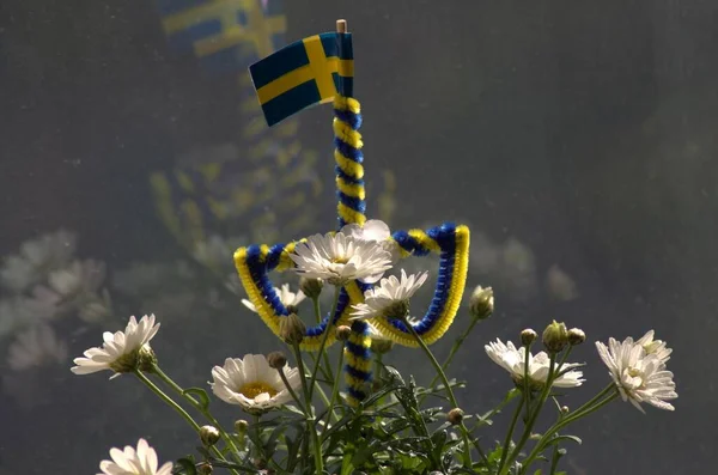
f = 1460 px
**Question:** How far does the green stem at pixel column 449, row 391 lie from the point of view of this shot?
**Answer:** Along the camera's viewing axis, the green stem at pixel column 449, row 391 is 56.0cm out.

**Question:** how big is the swedish flag at pixel column 304, row 74 lengthwise
**Answer:** Based on the photo, the length of the swedish flag at pixel column 304, row 74 is estimated at 4.4cm.

**Question:** How wide must the gripper open to fit around the green stem at pixel column 449, row 391?
**Answer:** To grasp the green stem at pixel column 449, row 391, the gripper must open about 0.2cm.

**Question:** Actual length of the white daisy flower at pixel column 340, row 259, please.
**Answer:** Physically, the white daisy flower at pixel column 340, row 259 is about 3.8cm in length.

